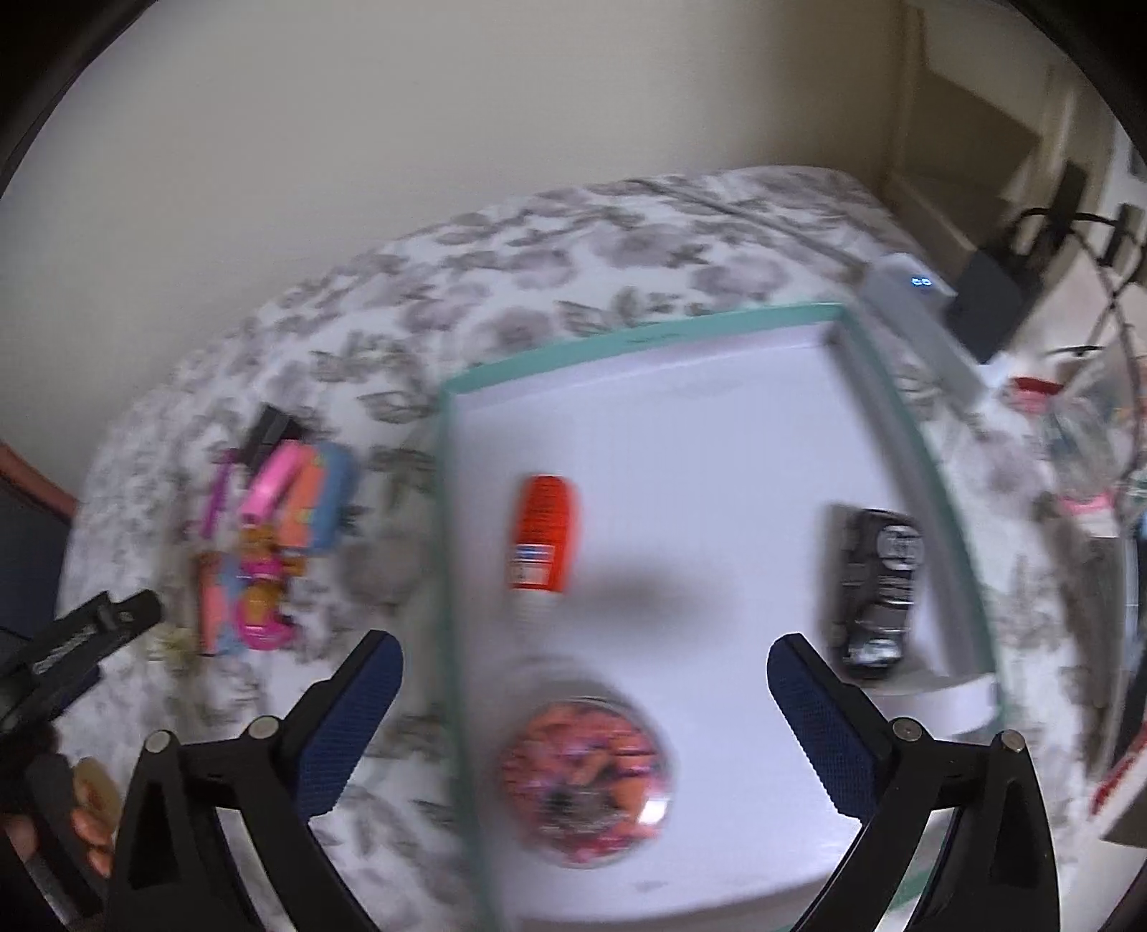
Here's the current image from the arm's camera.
- Suppose a hand passes sideways just in front of the lens, blocking the orange bottle near (545, 534) earlier than the black packet near (882, 581). From which side, left or right, did it enter?
[a] left
[b] right
- a
- Which one, the black packet near (882, 581) or the orange bottle near (545, 534), is not the rightmost of the two?
[a] the orange bottle
[b] the black packet
- a
